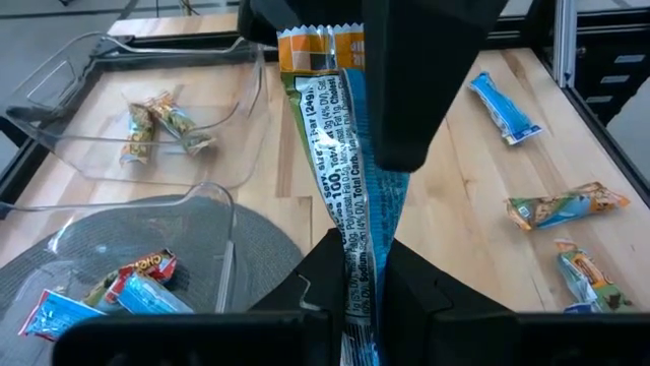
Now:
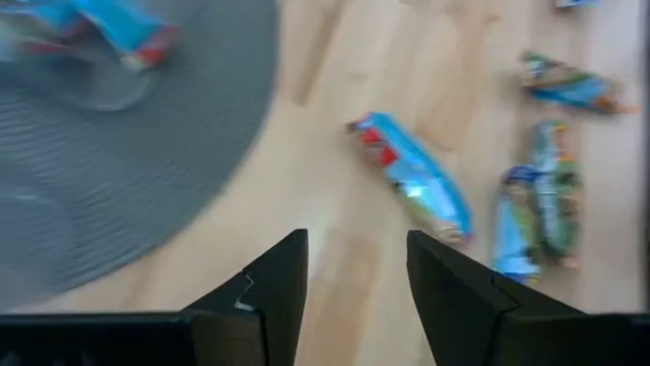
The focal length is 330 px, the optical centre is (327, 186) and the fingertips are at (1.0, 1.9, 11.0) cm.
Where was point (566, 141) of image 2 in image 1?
[590, 269]
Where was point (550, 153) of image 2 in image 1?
[585, 280]
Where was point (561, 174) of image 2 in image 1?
[608, 298]
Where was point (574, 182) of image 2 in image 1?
[626, 301]
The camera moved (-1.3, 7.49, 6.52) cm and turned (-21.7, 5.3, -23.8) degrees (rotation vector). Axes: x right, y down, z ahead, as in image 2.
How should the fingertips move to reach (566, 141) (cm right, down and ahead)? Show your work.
In image 1: (590, 269)
Lens distortion: small
With the camera's turn undone = (590, 269) rotated by (21.7, -5.3, 23.8) degrees = (504, 225)
Parallax in y = 225 − 141 = 84 px
Pixels from centre = 225 − 186 = 39 px
Depth = (focal length × move down − pixels from centre × move ahead) ÷ parallax = (330 × 7.49 − 39 × 6.52) ÷ 84 = (2471.7 − 254.28) ÷ 84 = 2217.42 ÷ 84 = 26.4 cm
Right of the camera ≈ 19.3 cm
Down from the camera ≈ -3.6 cm
From the fingertips = (right, down, depth) − fingertips = (19.3, -3.6, 26.4) − (1.0, 1.9, 11.0) = (18.3, -5.5, 15.4) cm
Between the fingers? no
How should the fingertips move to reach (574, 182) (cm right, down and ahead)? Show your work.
In image 1: (626, 301)
Lens distortion: small
With the camera's turn undone = (626, 301) rotated by (21.7, -5.3, 23.8) degrees = (513, 257)
Parallax in y = 257 − 182 = 75 px
Pixels from centre = 257 − 186 = 71 px
Depth = (focal length × move down − pixels from centre × move ahead) ÷ parallax = (330 × 7.49 − 71 × 6.52) ÷ 75 = (2471.7 − 462.92) ÷ 75 = 2008.78 ÷ 75 = 26.8 cm
Right of the camera ≈ 20.3 cm
Down from the camera ≈ -0.3 cm
From the fingertips = (right, down, depth) − fingertips = (20.3, -0.3, 26.8) − (1.0, 1.9, 11.0) = (19.3, -2.2, 15.8) cm
Between the fingers? no
